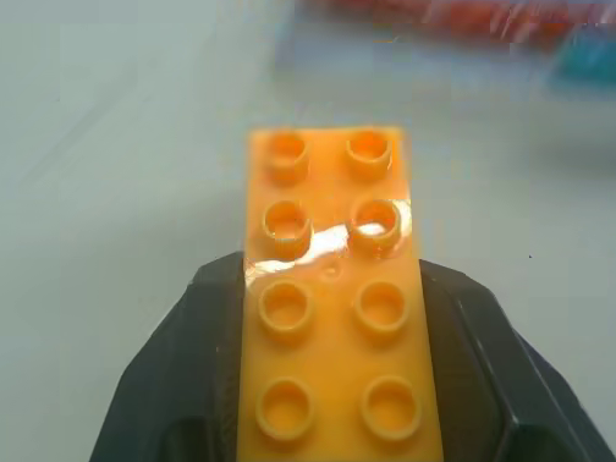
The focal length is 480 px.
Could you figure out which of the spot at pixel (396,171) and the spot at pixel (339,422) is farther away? The spot at pixel (396,171).
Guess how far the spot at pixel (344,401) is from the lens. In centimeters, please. 7.7 cm.
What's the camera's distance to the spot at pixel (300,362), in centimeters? 8.0 cm.
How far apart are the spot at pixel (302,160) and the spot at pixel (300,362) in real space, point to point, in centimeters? 3.9 cm.
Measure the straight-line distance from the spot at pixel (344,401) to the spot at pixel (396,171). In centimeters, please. 4.7 cm.
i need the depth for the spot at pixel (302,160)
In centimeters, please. 9.6 cm.
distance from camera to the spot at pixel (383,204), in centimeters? 9.2 cm.
